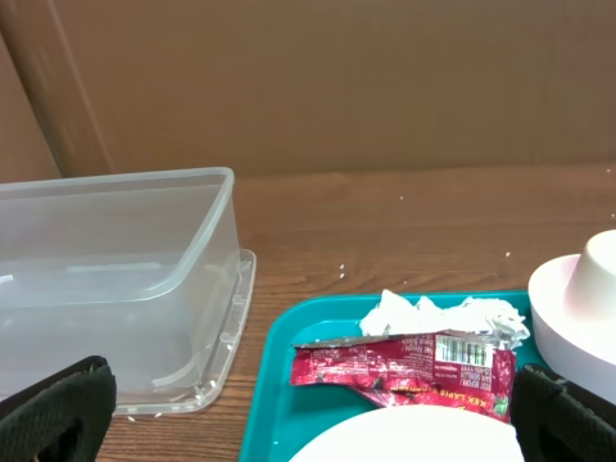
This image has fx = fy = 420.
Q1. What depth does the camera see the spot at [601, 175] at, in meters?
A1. about 0.526 m

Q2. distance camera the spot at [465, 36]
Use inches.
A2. about 20.1 in

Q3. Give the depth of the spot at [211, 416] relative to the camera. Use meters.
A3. about 0.285 m

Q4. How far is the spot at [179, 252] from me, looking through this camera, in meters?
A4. about 0.435 m

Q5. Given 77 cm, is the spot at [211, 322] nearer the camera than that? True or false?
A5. true

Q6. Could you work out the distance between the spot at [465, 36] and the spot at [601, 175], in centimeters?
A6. about 24.9 cm

